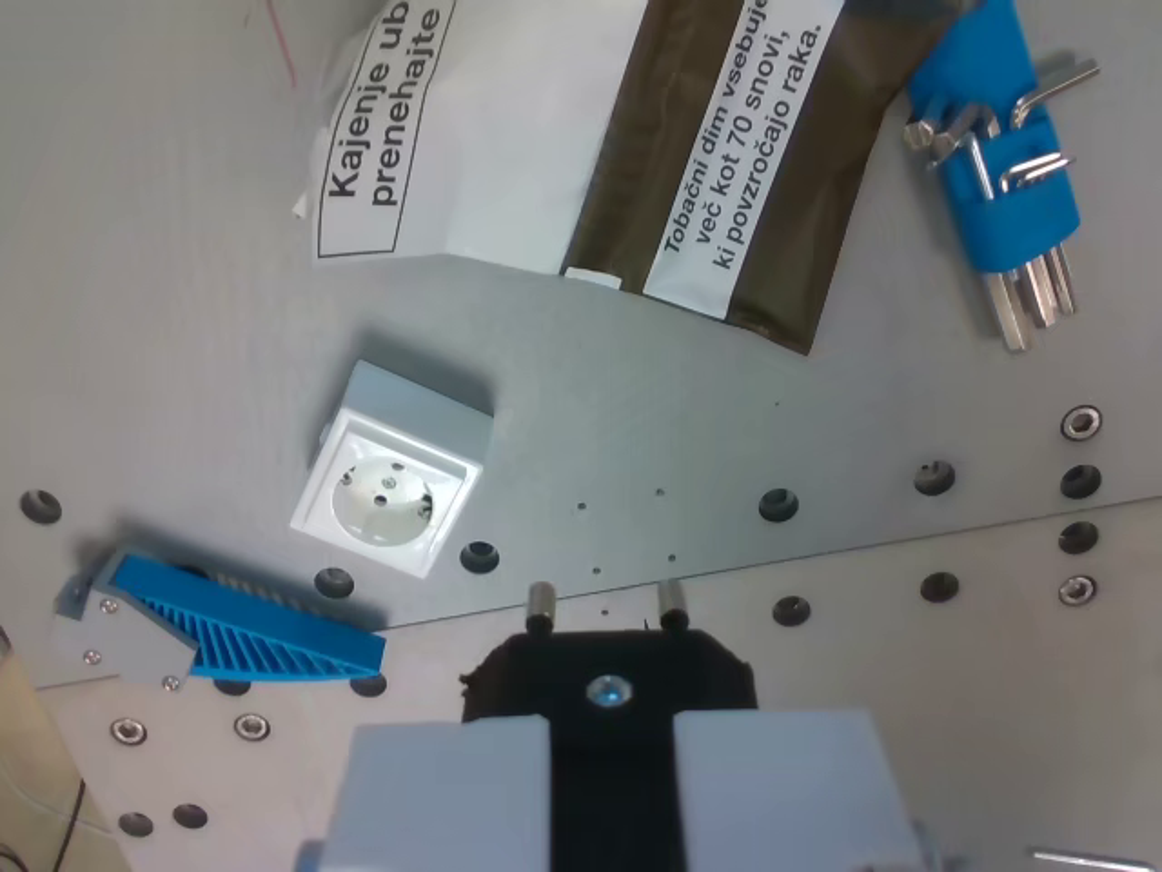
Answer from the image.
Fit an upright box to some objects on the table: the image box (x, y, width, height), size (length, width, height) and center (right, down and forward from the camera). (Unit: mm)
metal rod: [904, 98, 42, 53]; [19, 9, 49]; [119, -112, 403] mm
white power socket: [290, 362, 202, 216]; [60, 59, 51]; [-77, 11, 461] mm

